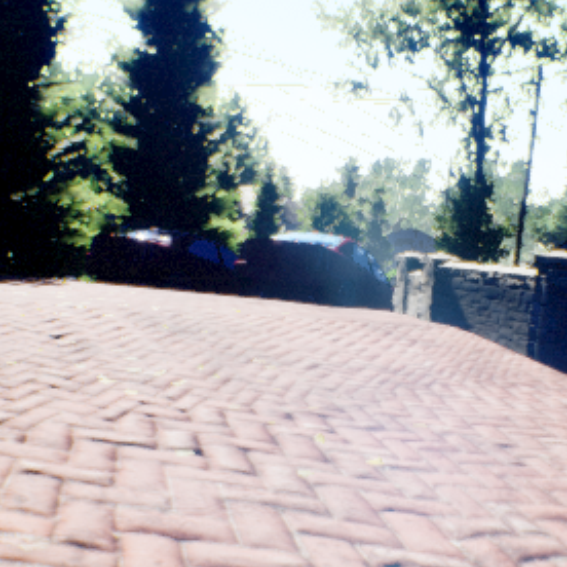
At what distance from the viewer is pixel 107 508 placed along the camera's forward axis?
8.06 ft

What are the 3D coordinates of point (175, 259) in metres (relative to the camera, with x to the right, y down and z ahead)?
(-2.09, -0.42, 13.97)

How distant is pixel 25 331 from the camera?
214 inches

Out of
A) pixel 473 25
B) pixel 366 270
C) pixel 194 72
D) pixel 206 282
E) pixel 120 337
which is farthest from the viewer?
pixel 473 25

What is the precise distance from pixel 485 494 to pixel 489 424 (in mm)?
1306

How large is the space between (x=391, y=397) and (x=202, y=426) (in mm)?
1560

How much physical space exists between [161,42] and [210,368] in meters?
19.2

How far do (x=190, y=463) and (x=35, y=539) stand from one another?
87cm

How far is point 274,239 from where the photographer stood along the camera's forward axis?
37.4ft

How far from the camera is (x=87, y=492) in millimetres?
2597

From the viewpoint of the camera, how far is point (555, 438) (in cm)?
383

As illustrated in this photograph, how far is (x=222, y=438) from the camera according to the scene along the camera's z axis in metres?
3.36

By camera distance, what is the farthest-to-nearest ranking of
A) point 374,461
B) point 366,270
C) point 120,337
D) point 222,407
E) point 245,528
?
point 366,270
point 120,337
point 222,407
point 374,461
point 245,528

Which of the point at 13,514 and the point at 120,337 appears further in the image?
the point at 120,337

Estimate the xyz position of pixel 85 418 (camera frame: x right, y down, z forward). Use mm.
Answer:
(-993, 709, 3539)

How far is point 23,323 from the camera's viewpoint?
5.77 meters

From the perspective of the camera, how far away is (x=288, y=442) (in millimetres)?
3366

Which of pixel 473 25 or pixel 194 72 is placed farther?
pixel 473 25

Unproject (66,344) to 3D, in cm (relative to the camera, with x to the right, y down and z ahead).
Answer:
(-155, 47, 513)

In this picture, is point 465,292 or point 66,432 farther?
point 465,292

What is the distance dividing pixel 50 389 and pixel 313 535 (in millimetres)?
2198

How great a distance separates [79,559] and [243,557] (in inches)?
19.5

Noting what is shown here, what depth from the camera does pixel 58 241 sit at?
18.3 metres
